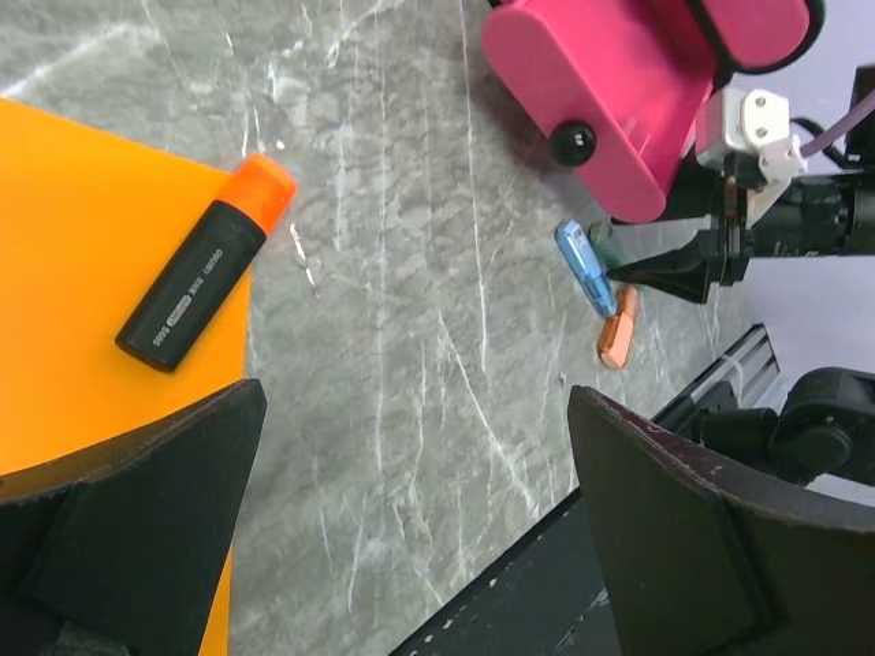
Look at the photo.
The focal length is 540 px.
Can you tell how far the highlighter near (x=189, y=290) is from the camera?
Around 212 millimetres.
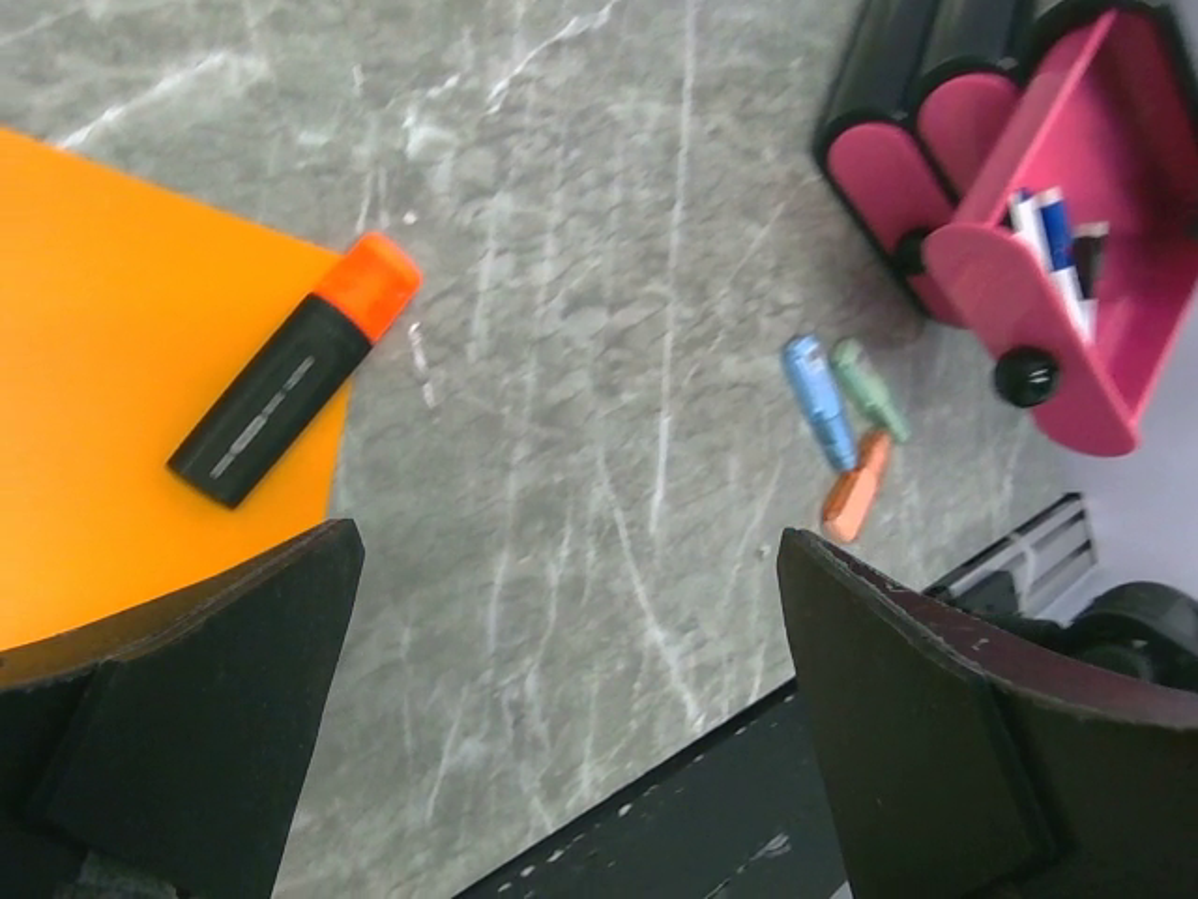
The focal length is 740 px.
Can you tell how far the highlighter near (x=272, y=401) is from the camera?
Around 232 millimetres.
